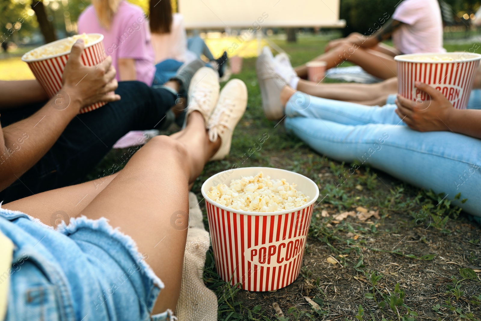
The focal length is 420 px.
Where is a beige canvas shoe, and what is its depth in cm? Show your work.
Location: (227, 115)
Edges: (214, 159), (237, 79)
Span in the image = √((237 − 214)² + (159 − 79)²) = 83 px
Real span ≈ 22.6 cm
Depth = focal length × real span ÷ span in the image = 420 × 22.6 ÷ 83 = 114.4 cm
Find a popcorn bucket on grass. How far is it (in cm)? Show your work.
Location: (259, 234)
Edges: (252, 290), (268, 168)
Span in the image = √((268 − 252)² + (290 − 168)²) = 123 px
Real span ≈ 19.6 cm
Depth = focal length × real span ÷ span in the image = 420 × 19.6 ÷ 123 = 66.9 cm
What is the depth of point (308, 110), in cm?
121.4
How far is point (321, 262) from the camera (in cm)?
77.0
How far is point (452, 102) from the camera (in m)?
0.87
